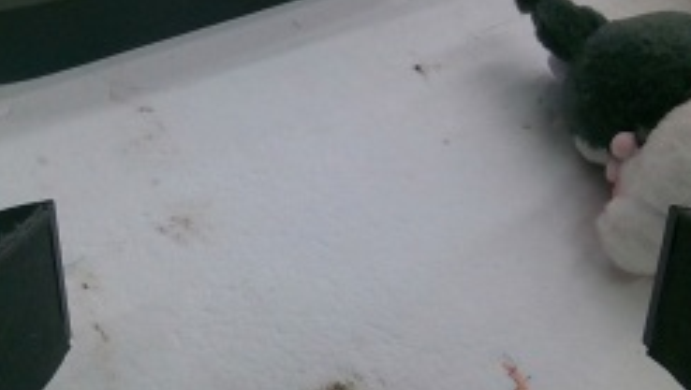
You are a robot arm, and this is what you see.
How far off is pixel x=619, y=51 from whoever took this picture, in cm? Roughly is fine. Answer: Approx. 21 centimetres
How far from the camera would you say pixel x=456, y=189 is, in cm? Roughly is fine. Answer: Approx. 22 centimetres
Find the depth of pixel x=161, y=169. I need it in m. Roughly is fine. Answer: Approx. 0.20 metres
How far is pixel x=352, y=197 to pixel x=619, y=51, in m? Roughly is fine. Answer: Approx. 0.10 metres
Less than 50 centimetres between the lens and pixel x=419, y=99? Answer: Yes
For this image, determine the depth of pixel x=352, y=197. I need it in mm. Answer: Approx. 208 millimetres
